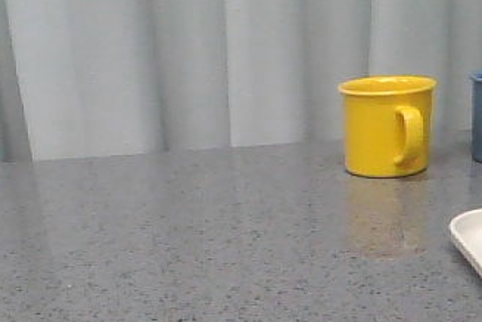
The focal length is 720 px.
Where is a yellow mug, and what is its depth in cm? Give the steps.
Position in the image: (385, 105)
Edge pixels: (345, 126), (429, 126)
Size in the image = 429 − 345 = 84 px
True size ≈ 6.4 cm
Depth = focal length × true size / size in the image = 720 × 6.4 / 84 = 54.9 cm
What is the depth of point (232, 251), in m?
0.445
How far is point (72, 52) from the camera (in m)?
0.675
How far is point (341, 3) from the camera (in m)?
0.684
